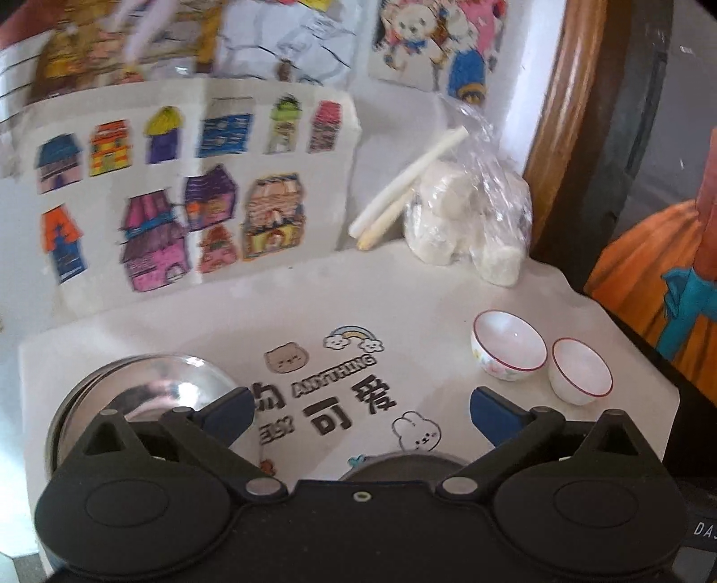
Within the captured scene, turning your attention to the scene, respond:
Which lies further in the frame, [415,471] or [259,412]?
[259,412]

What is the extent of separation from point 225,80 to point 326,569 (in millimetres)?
342

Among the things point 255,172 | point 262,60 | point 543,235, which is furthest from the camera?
point 543,235

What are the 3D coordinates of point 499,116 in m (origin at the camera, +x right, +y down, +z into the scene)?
(0.253, -0.354, 0.505)

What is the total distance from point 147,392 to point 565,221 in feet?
2.517

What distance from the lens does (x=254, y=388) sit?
26.8 centimetres

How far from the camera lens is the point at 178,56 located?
0.639 feet

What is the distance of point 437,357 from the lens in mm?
338

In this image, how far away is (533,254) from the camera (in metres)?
0.583

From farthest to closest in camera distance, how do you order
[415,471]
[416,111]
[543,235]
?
[543,235] > [416,111] > [415,471]

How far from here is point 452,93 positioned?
41.0 cm

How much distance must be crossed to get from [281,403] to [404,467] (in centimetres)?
12.1

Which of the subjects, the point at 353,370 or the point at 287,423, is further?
the point at 353,370

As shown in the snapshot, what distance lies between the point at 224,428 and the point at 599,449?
119 millimetres

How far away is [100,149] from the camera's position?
0.201 meters

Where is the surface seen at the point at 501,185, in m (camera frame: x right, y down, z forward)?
(0.176, -0.156, 0.377)

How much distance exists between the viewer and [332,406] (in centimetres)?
27.1

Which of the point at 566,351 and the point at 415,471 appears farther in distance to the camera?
the point at 566,351

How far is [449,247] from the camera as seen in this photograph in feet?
1.512

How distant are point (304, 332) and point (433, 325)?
0.145m

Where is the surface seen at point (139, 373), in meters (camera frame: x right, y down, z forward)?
(-0.176, 0.050, 0.220)

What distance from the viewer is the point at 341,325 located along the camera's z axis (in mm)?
350

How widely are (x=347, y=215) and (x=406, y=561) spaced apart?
43.1 cm
